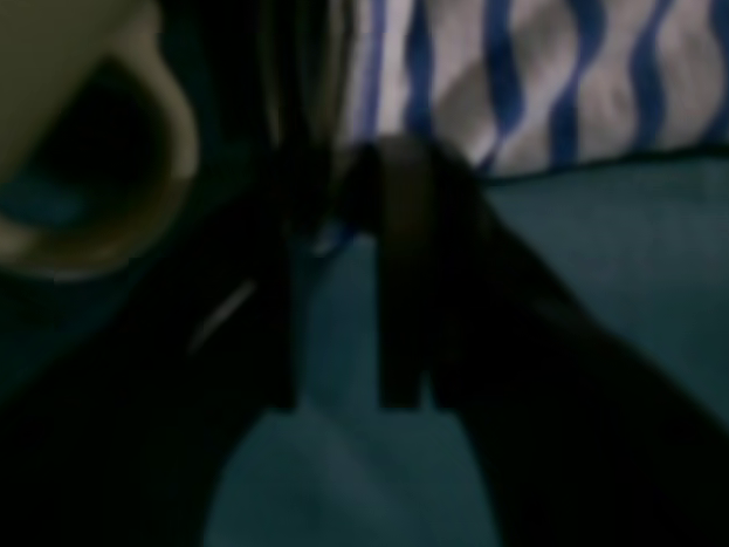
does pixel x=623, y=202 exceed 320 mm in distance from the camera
No.
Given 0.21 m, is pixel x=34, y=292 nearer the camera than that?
Yes.
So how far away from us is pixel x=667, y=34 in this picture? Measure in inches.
5.1 in.
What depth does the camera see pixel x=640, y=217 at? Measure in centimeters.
14.5 cm.
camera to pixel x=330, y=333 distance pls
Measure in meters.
0.137 m.
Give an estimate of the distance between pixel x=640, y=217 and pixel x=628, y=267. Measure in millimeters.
12 mm.
